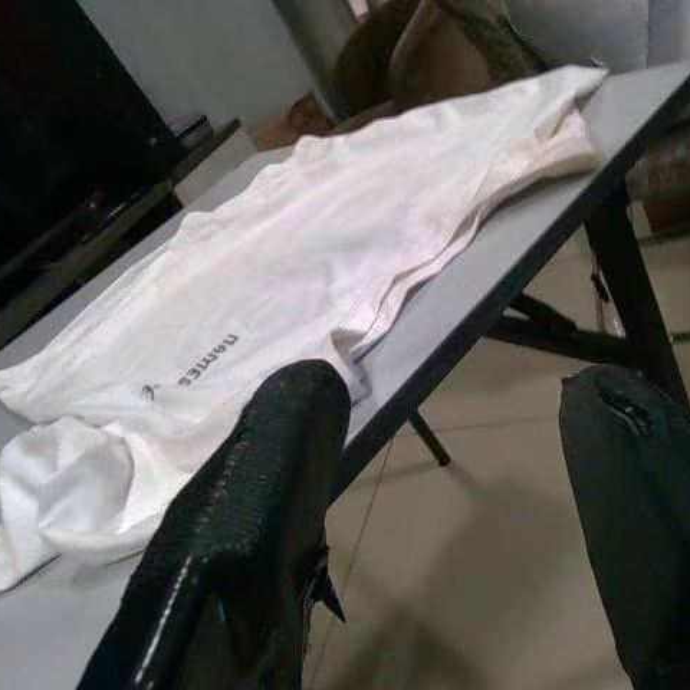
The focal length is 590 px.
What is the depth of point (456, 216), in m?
0.375
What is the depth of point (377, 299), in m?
0.342
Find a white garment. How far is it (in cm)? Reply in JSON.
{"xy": [301, 269], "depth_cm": 45.0}
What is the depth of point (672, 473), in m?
0.066
